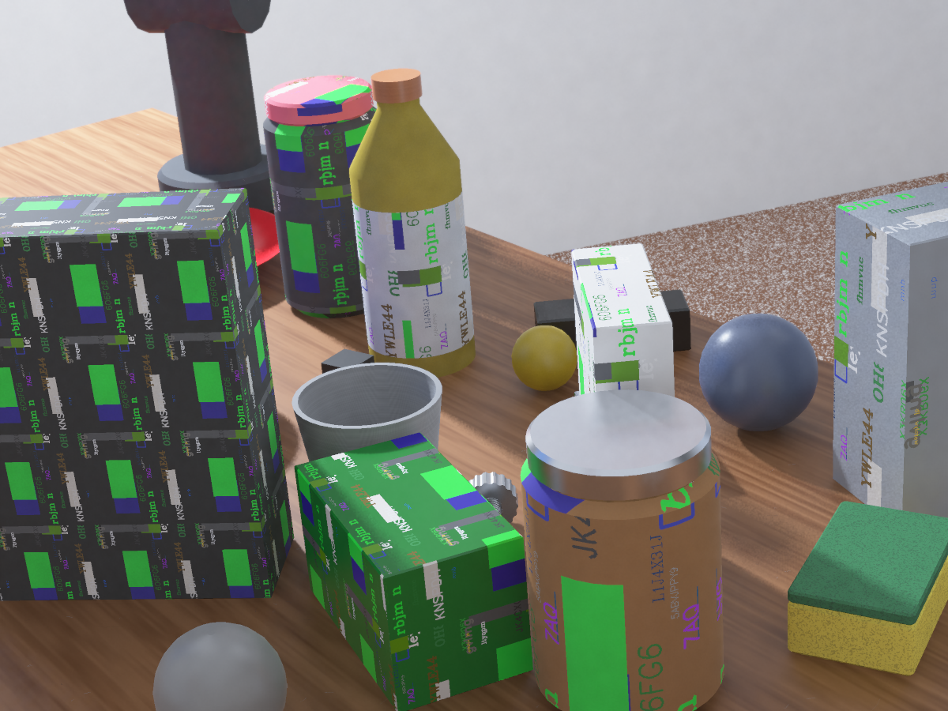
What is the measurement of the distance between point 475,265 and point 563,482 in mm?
567

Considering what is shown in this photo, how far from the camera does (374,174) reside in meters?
1.038

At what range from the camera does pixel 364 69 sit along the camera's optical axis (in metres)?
3.470

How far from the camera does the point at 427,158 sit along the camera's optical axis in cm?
103.8

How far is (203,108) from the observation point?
1363mm

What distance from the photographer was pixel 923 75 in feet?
12.912

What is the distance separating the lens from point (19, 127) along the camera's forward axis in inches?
128.96

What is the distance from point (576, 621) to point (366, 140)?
0.418m

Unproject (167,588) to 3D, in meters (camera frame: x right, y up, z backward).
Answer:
(-0.154, -0.117, -0.868)

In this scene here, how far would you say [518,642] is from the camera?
781 millimetres

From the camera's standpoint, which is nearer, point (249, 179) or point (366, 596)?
point (366, 596)

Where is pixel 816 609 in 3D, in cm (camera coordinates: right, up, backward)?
(15.2, -11.3, -77.2)

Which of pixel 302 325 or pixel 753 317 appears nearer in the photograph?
pixel 753 317

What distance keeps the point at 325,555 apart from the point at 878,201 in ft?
1.065

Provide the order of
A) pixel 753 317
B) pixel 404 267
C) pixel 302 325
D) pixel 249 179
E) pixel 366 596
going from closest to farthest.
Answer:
1. pixel 366 596
2. pixel 753 317
3. pixel 404 267
4. pixel 302 325
5. pixel 249 179

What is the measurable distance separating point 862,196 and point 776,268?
47.3 cm

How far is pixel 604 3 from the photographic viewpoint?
359.8 centimetres

